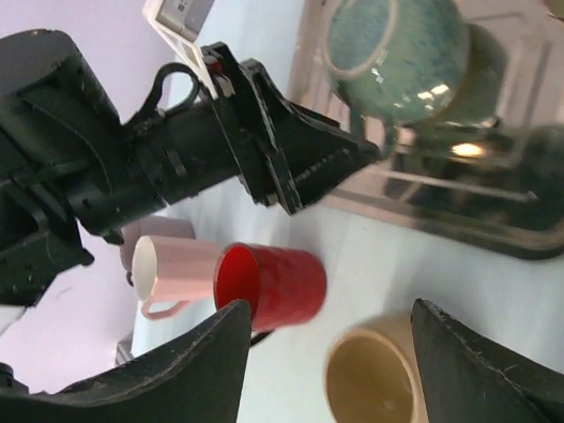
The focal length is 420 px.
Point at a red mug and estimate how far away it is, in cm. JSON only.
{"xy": [280, 281], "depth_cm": 39.9}
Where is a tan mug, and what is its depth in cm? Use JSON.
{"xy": [374, 390], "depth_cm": 33.1}
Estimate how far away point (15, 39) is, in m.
0.221
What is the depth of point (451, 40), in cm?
29.3
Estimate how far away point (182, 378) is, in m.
0.083
